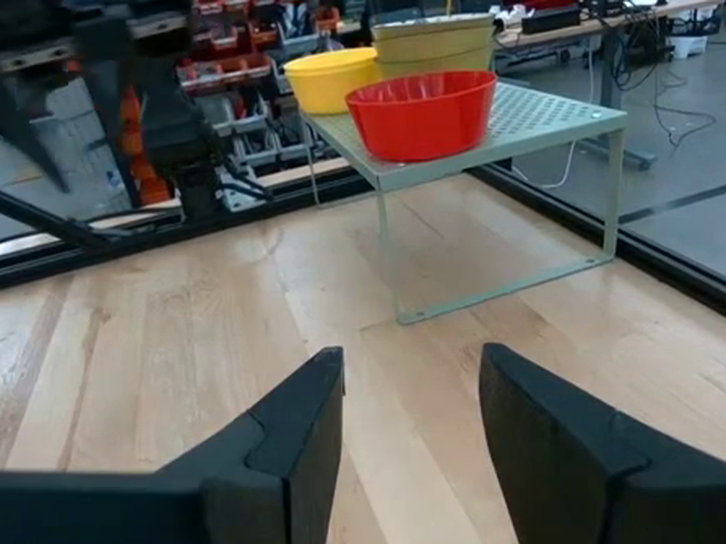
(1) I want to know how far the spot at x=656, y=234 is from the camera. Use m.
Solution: 2.197 m
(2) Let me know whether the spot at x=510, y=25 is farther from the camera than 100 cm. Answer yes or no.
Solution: yes
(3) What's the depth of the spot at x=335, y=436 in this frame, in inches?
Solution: 3.5 in
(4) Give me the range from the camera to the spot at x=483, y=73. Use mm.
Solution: 422 mm
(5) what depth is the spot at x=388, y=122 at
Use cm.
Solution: 38.4 cm
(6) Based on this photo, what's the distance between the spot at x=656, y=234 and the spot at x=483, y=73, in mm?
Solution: 2104 mm
